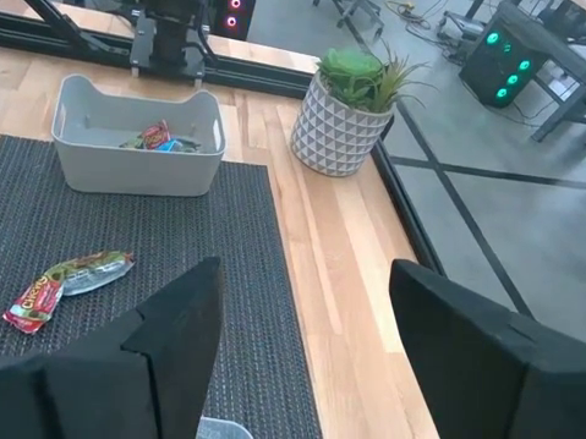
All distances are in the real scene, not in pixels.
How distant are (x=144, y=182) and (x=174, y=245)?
8.7 cm

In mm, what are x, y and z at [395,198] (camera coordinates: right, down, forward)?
(163, -33, 649)

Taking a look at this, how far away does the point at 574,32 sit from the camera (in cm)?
333.7

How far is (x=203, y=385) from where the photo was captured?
9.1 cm

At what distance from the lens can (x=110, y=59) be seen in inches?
25.34

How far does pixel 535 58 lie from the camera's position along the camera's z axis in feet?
10.718

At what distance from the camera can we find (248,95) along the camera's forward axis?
2.399ft

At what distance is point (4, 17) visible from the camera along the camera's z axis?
23.98 inches

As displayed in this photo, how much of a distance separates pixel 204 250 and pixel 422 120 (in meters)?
2.680

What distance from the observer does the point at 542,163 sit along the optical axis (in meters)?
2.929

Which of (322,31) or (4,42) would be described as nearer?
(4,42)

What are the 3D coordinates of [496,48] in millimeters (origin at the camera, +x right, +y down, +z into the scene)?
(1726, -1462, 3480)

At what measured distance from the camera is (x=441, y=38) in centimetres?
406.9

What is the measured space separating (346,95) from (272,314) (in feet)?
1.055

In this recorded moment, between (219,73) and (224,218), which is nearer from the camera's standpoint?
(224,218)

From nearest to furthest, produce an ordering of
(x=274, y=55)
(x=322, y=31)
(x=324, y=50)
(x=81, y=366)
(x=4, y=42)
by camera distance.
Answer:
1. (x=81, y=366)
2. (x=4, y=42)
3. (x=274, y=55)
4. (x=324, y=50)
5. (x=322, y=31)

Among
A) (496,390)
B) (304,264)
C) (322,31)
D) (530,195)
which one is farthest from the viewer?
(322,31)

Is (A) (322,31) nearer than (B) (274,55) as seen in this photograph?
No

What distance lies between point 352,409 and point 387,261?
0.216 metres

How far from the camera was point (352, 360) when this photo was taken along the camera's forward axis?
0.444 meters

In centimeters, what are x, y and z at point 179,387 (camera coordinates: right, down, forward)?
(-2.1, 3.1, 7.2)

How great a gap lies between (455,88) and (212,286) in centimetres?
376.8

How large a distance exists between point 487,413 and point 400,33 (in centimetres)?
435.1
